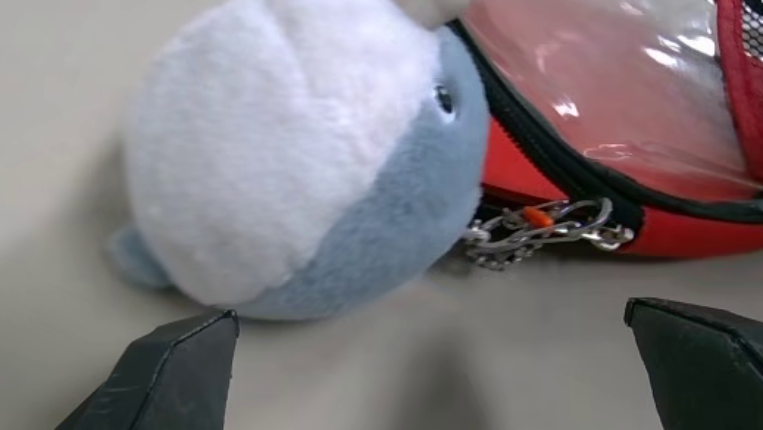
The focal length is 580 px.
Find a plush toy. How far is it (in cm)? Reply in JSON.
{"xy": [306, 130], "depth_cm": 9.8}
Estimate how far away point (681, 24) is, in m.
0.204
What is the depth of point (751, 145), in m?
0.177
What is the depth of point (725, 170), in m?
0.170
